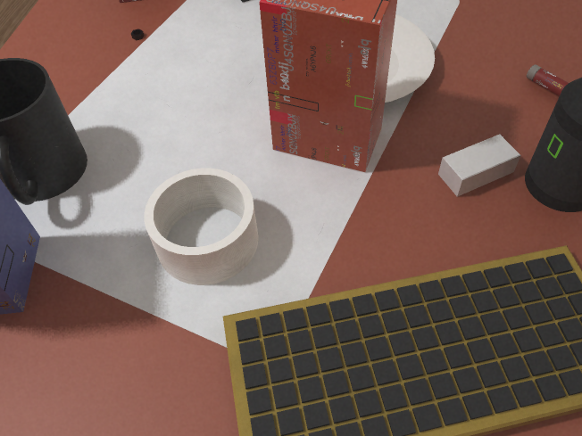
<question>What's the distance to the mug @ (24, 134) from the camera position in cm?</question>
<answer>Roughly 48.8 cm.</answer>
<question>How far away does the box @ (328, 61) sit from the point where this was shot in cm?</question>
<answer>Roughly 46.2 cm.</answer>
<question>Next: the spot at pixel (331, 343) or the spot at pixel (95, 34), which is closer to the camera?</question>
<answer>The spot at pixel (331, 343).</answer>
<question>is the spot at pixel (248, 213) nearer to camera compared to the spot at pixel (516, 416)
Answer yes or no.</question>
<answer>No.</answer>
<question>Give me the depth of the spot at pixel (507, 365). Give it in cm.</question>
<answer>Roughly 41.9 cm.</answer>
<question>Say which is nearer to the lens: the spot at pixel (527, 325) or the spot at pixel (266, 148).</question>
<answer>The spot at pixel (527, 325).</answer>
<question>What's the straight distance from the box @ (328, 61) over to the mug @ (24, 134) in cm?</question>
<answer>Roughly 26.4 cm.</answer>
